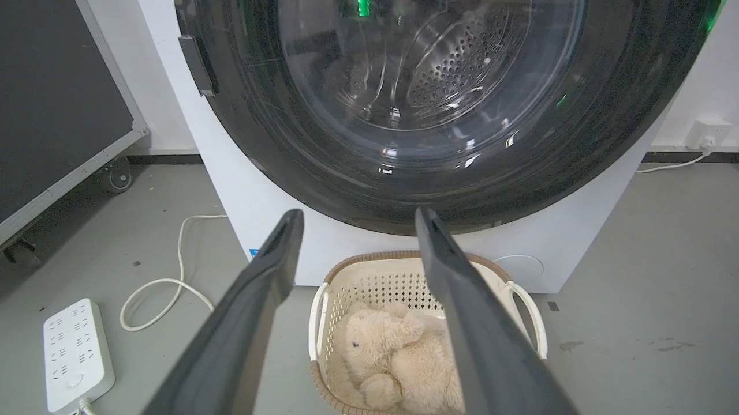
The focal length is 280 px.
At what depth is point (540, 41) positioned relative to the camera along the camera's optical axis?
307 mm

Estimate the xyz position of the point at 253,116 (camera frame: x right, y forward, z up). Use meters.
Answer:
(-0.134, 0.324, 0.116)

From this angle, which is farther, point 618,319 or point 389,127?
point 618,319

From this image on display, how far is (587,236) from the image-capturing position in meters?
0.446

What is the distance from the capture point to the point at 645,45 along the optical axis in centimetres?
23.6

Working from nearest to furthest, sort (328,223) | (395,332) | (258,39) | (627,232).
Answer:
(258,39)
(395,332)
(328,223)
(627,232)

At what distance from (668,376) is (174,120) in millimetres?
1446

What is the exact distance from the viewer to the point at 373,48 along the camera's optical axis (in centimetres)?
33.7

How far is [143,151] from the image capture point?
1045 mm

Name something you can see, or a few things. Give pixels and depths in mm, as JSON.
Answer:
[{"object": "steel drum", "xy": [455, 80], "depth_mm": 356}]

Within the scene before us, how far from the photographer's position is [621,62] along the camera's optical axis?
25.1 cm

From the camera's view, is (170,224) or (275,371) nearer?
(275,371)

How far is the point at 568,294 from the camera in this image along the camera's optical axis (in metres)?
0.581

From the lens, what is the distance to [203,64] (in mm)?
285

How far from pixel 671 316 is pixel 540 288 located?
0.281 meters

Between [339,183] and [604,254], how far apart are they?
2.228ft

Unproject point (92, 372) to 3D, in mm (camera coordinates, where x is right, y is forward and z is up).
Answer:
(-487, 460, -277)
